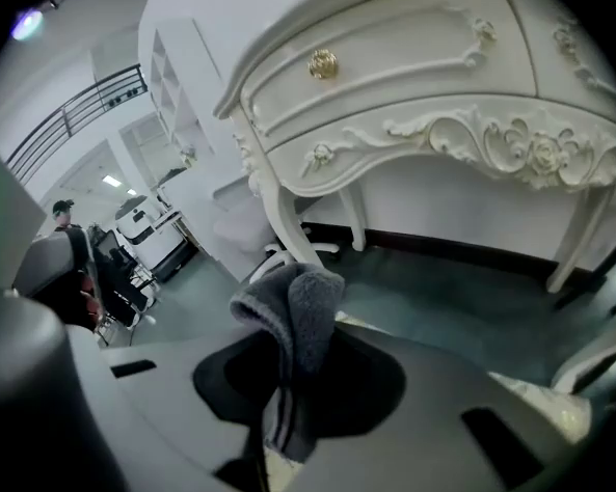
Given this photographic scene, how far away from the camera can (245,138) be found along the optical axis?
11.03 inches

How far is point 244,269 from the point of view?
1.00 metres

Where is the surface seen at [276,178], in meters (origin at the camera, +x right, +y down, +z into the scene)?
(-0.068, -0.150, 0.323)

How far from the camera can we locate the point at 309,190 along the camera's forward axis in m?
0.25

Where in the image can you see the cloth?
[295, 306]

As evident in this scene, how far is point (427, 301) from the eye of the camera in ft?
1.67

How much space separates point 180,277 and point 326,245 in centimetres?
175.4

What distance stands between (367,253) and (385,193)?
0.33 metres

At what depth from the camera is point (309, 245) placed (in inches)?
19.01

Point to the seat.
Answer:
(533, 395)

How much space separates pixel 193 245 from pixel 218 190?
4.802 ft

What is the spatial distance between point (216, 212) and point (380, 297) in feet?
3.09

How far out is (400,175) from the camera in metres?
0.52

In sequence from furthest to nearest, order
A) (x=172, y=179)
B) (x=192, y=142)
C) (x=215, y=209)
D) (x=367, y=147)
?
(x=192, y=142)
(x=215, y=209)
(x=172, y=179)
(x=367, y=147)

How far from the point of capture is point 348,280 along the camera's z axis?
736 millimetres

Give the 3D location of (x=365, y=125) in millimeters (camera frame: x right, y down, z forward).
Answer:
(64, -134, 143)

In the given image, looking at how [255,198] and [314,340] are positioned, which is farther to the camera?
[255,198]

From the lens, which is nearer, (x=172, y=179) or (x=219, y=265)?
(x=172, y=179)

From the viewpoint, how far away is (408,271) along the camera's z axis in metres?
0.63
